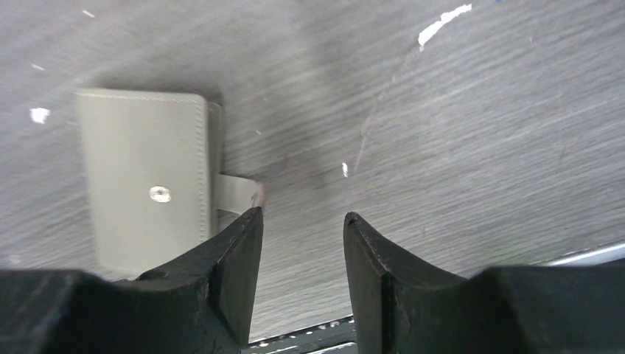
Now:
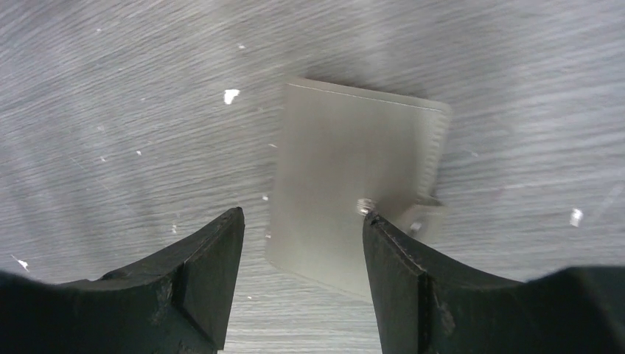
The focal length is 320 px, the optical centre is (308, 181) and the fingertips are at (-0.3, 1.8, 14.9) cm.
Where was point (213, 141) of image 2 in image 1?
[34, 161]
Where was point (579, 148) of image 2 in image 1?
[329, 114]
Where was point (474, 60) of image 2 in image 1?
[236, 55]
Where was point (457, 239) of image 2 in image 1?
[266, 208]
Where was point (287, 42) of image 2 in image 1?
[78, 58]
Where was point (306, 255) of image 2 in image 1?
[136, 248]
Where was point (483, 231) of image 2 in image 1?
[284, 197]
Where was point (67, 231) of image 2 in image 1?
out of view
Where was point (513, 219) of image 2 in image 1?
[302, 181]
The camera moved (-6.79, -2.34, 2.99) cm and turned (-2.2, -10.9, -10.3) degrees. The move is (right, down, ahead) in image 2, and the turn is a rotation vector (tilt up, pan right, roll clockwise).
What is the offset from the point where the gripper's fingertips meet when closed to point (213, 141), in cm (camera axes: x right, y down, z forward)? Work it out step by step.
In image 1: (34, 161)
Lens distortion: small
With the camera's turn undone = (34, 161) rotated by (2.2, 10.9, 10.3) degrees = (132, 114)
Disparity in x = 132 - 213 = -81 px
Pixels from centre = 132 - 308 = -176 px
Depth = (focal length * move right - pixels from centre * move ahead) / disparity = (320 * (-6.79) - (-176) * 2.99) / (-81) = (-2172.8 - (-526.24)) / (-81) = -1646.56 / (-81) = 20.3 cm
Right of the camera = (x - centre x) * depth / focal length = (213 - 308) * 20.3 / 320 = -6.0 cm
Down from the camera = (y - centre y) * depth / focal length = (141 - 181) * 20.3 / 320 = -2.5 cm
Offset = (right, down, depth) - fingertips = (-6.0, -2.5, 20.3) - (-0.3, 1.8, 14.9) = (-5.7, -4.3, 5.4) cm
Would closing now pinch that exact spot? no
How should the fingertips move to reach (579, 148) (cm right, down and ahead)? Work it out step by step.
In image 1: (329, 114)
Lens distortion: small
With the camera's turn undone = (329, 114) rotated by (2.2, 10.9, 10.3) degrees = (405, 109)
Disparity in x = 405 - 579 = -174 px
Pixels from centre = 405 - 308 = 97 px
Depth = (focal length * move right - pixels from centre * move ahead) / disparity = (320 * (-6.79) - 97 * 2.99) / (-174) = (-2172.8 - 290.03) / (-174) = -2462.83 / (-174) = 14.2 cm
Right of the camera ~ 12.2 cm
Down from the camera ~ -1.5 cm
Offset = (right, down, depth) - fingertips = (12.2, -1.5, 14.2) - (-0.3, 1.8, 14.9) = (12.5, -3.3, -0.7) cm
Would closing now pinch that exact spot? no
